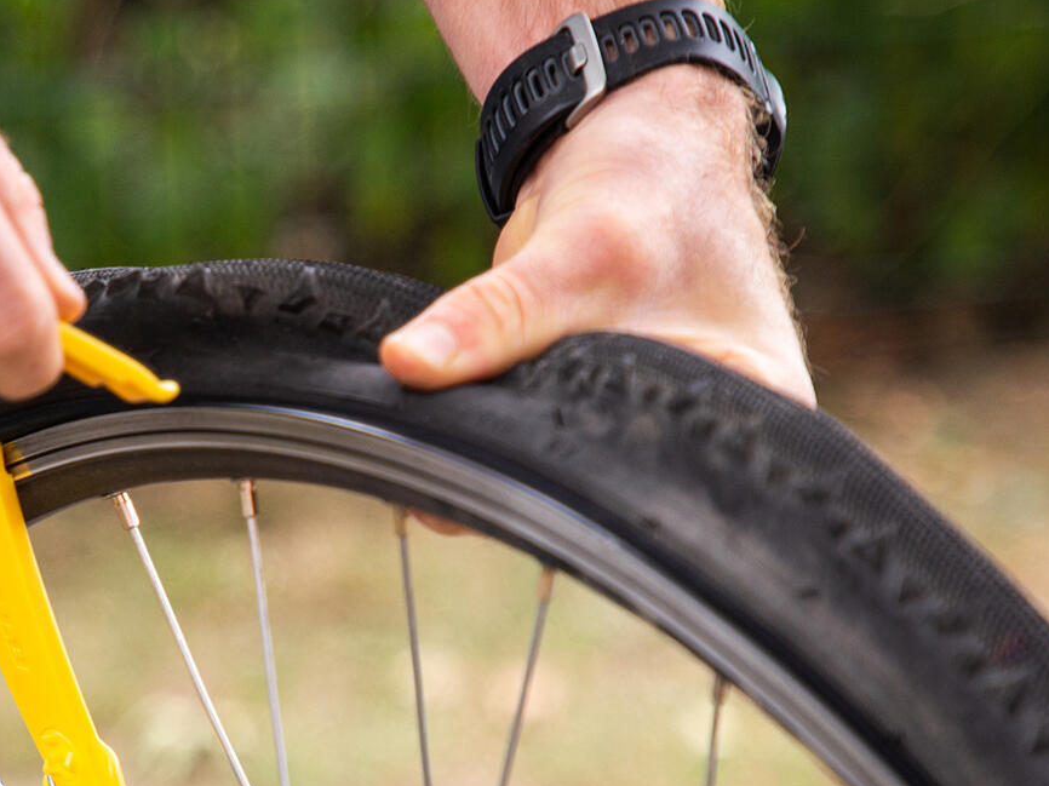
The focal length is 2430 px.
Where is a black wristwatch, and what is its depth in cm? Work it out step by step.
Pixel: (602, 72)
Endpoints: (482, 125), (747, 39)
Apparent size = sqrt((747 - 482)^2 + (125 - 39)^2) = 279 px
Actual size ≈ 6.5 cm
Distance = focal length * actual size / apparent size = 2430 * 6.5 / 279 = 56.6 cm
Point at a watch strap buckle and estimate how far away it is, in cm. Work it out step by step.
Pixel: (583, 64)
Endpoints: (579, 13), (582, 119)
Apparent size = sqrt((582 - 579)^2 + (119 - 13)^2) = 106 px
Actual size ≈ 2.4 cm
Distance = focal length * actual size / apparent size = 2430 * 2.4 / 106 = 55.0 cm
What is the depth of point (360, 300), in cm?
50.7
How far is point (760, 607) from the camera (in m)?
0.455
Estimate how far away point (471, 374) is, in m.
0.486
